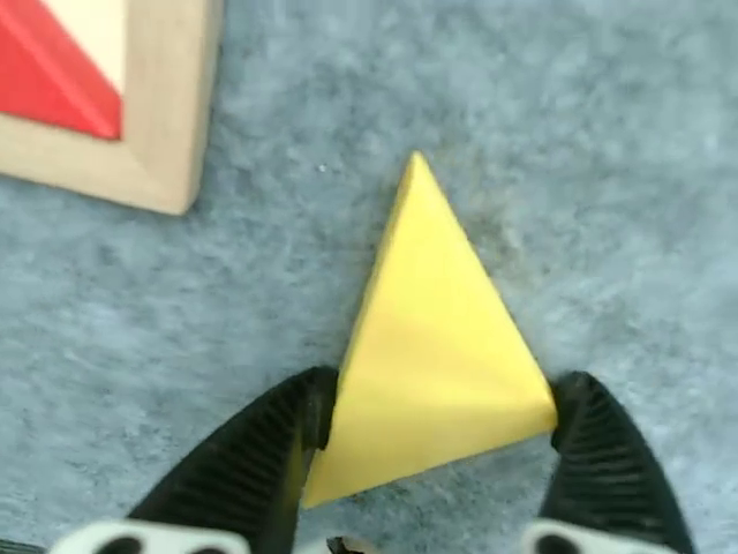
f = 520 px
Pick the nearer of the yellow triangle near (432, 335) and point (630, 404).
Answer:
yellow triangle near (432, 335)
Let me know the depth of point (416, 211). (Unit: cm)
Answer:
8.9
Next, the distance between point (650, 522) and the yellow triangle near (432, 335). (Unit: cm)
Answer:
4.5
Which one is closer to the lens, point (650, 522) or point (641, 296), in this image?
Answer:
point (650, 522)
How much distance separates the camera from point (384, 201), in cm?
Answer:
9.3
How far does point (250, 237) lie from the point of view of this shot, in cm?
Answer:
9.8
